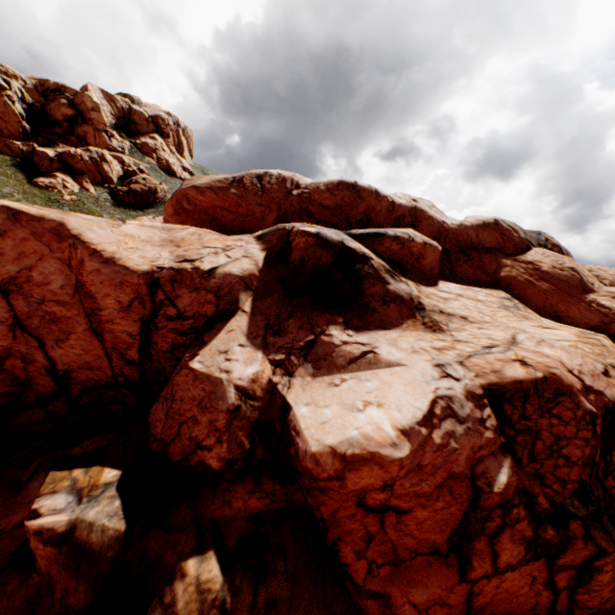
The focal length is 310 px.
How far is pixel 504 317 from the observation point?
663 inches

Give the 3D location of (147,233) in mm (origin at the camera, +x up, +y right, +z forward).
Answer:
(4382, -9414, 18094)

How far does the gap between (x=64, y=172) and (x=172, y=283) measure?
51825 millimetres

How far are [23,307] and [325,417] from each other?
15.7 meters

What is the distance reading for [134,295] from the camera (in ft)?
49.2

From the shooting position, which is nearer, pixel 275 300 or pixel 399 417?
pixel 399 417

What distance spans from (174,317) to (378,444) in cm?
1108

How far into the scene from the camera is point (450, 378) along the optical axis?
12008 millimetres

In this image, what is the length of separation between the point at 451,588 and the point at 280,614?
5.28 metres

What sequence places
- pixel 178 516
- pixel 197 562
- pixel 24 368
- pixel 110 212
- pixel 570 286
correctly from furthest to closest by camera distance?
pixel 110 212
pixel 570 286
pixel 24 368
pixel 178 516
pixel 197 562

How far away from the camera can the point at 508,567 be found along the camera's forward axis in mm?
9531

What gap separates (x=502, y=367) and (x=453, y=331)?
3.45 m

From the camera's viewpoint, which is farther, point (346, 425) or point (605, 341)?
point (605, 341)

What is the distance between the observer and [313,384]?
1301 cm

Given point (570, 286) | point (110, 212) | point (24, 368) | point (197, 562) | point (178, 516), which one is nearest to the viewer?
point (197, 562)

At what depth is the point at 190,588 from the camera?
8773 mm

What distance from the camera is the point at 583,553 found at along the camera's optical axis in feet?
31.3

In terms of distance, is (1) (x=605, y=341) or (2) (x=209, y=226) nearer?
(1) (x=605, y=341)

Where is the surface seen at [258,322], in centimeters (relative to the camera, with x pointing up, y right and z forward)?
(-72, -240, 1488)

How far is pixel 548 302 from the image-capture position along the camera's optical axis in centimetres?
2156

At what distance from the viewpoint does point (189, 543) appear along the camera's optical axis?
957 centimetres

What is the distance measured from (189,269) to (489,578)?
16.8 metres

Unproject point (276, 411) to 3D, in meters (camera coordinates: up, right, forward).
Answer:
(-4.13, -1.24, 12.18)
